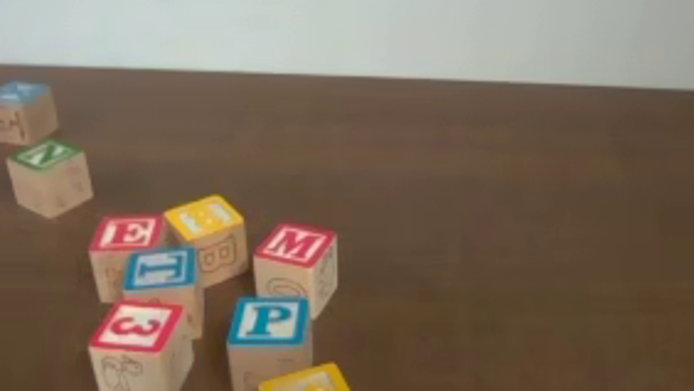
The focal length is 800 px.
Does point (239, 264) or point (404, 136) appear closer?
point (239, 264)

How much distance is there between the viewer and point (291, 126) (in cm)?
55.7

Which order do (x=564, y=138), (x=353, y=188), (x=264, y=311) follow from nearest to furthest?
(x=264, y=311)
(x=353, y=188)
(x=564, y=138)

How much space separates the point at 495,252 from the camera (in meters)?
0.426

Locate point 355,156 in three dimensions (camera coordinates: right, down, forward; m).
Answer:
(0.007, -0.026, 0.520)

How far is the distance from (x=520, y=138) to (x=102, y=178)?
0.270m

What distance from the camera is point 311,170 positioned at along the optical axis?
50.5 cm

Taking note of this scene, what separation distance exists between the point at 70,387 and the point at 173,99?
0.293 metres

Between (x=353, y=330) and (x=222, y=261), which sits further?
(x=222, y=261)

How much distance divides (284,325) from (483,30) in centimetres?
34.7

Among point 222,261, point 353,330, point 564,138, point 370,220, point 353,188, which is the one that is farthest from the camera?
point 564,138

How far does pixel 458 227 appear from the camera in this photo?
44.5 cm

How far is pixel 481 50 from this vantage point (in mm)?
607

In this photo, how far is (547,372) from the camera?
0.345 metres

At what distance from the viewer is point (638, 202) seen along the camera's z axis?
0.464 meters

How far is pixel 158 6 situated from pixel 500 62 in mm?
266

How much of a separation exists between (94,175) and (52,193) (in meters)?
0.045

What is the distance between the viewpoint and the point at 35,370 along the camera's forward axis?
0.360m

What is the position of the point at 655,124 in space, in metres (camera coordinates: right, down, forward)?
(0.222, -0.051, 0.551)

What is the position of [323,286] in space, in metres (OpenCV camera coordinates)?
(-0.010, 0.043, 0.382)

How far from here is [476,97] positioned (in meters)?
0.597

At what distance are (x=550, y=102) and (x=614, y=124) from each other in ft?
0.179

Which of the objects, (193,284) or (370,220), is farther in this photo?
(370,220)
